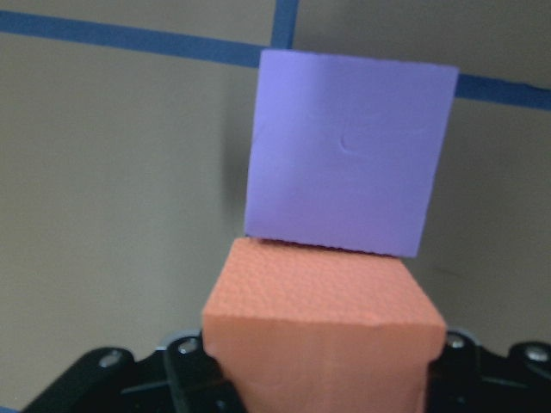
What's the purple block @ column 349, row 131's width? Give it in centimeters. Approx. 5.6 cm.
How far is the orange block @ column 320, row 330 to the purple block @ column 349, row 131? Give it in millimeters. Approx. 58 mm.
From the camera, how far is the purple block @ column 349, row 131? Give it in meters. Approx. 0.121 m.
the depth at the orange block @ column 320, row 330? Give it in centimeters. Approx. 10.1 cm.
